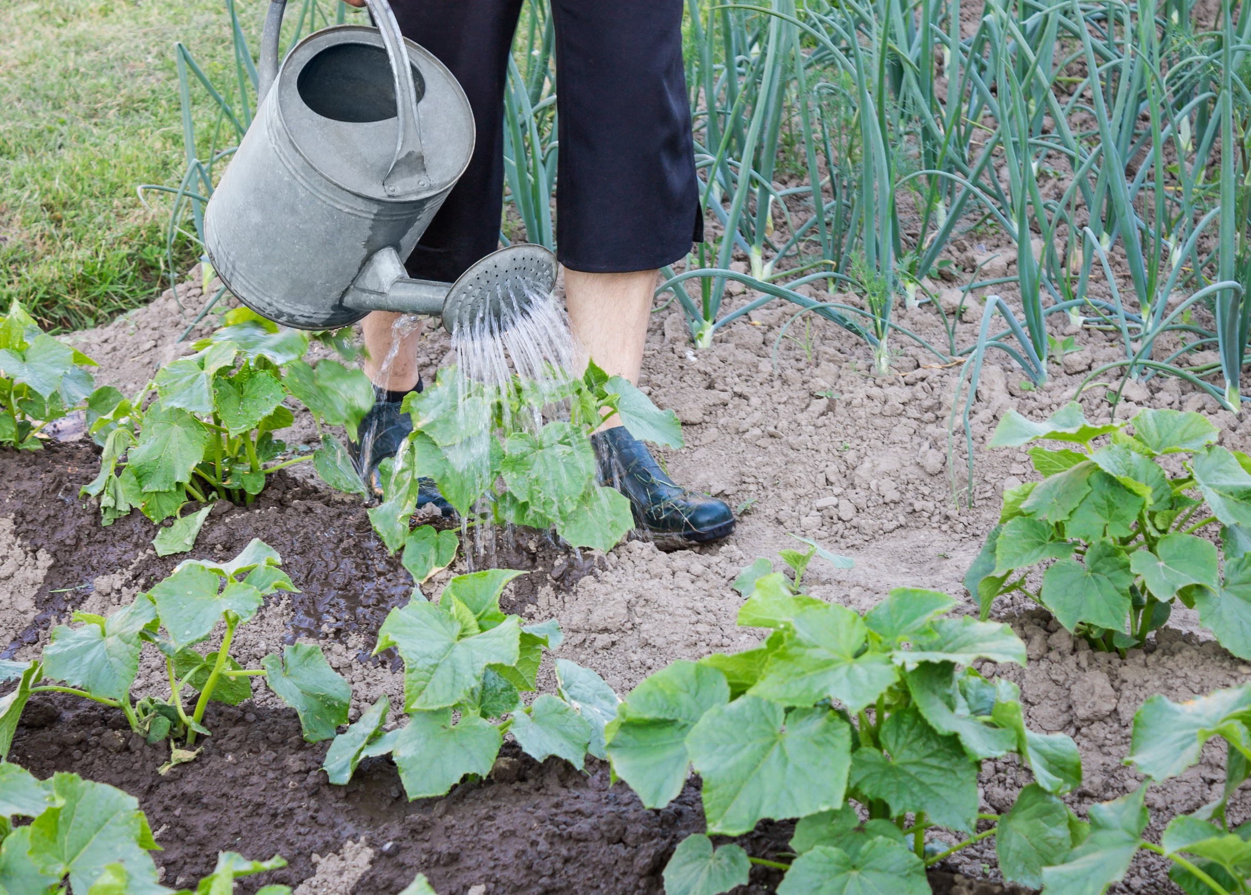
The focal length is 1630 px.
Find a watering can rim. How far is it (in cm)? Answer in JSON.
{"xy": [423, 59], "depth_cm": 176.8}
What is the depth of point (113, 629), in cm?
149.3
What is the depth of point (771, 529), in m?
2.01
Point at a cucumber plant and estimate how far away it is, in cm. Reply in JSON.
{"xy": [519, 453], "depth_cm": 171.4}
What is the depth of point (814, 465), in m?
2.12
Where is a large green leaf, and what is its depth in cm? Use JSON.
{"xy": [768, 762], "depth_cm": 126.6}
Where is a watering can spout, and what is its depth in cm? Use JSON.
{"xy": [464, 295], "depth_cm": 165.5}
